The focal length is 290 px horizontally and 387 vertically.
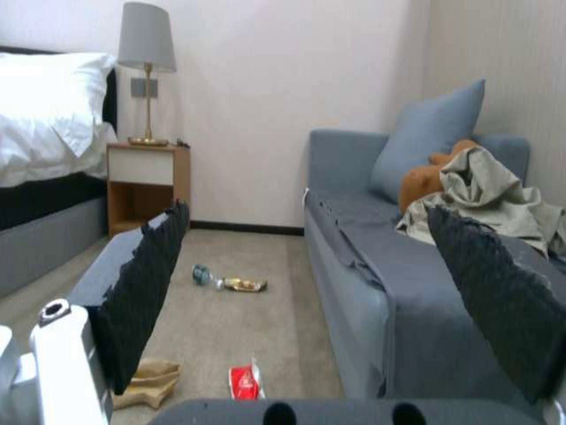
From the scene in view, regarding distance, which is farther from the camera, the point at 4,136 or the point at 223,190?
the point at 223,190

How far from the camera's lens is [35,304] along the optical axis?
1.06 m

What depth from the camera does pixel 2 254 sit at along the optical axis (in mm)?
1061

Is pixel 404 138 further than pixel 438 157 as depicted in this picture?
Yes

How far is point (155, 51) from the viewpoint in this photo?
1.62m

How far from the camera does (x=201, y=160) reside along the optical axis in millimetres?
2006

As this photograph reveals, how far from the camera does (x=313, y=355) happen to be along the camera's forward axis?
0.95 metres

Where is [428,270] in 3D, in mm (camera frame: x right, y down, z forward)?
(343, 101, 682)

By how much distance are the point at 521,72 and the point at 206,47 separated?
173.1 cm

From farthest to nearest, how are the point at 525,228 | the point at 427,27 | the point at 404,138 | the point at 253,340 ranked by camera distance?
the point at 427,27 → the point at 404,138 → the point at 253,340 → the point at 525,228

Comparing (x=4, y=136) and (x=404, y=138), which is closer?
(x=4, y=136)

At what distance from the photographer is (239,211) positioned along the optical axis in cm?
205.3

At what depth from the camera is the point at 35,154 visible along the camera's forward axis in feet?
3.75

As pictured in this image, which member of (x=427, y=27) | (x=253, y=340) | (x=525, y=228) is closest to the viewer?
(x=525, y=228)

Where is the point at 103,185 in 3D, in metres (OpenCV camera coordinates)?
(-1.108, -0.131, 1.748)

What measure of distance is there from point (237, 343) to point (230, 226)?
1.15 metres

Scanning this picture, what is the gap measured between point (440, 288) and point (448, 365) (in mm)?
110

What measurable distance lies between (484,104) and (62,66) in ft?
7.63

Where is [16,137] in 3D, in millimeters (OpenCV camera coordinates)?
(-1008, -214, 1075)

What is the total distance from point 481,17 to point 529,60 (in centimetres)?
38.2

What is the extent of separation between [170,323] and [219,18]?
1.54 m

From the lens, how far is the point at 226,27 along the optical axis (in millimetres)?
1907

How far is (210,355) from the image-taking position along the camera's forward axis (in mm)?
903
